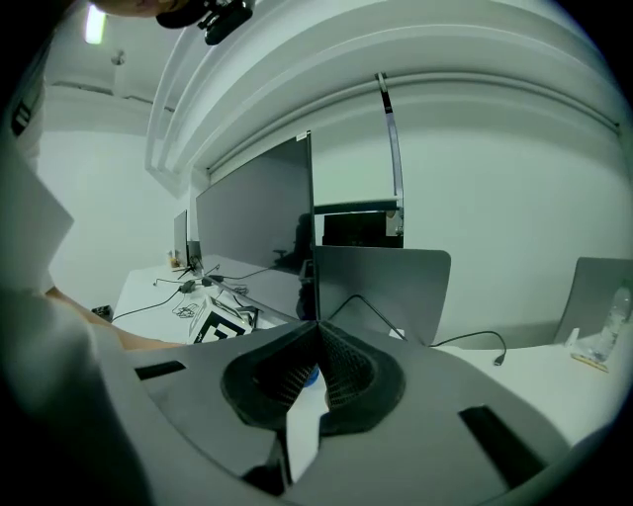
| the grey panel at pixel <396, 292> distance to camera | 12.2 inches |
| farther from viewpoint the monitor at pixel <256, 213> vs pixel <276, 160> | the monitor at pixel <256, 213> |
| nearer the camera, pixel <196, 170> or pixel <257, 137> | pixel <257, 137> |
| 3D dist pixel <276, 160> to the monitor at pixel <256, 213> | 4.9 inches |
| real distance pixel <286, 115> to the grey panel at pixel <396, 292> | 43.7 inches |
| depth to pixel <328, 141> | 26.1 inches |
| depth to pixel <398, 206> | 21.9 inches |
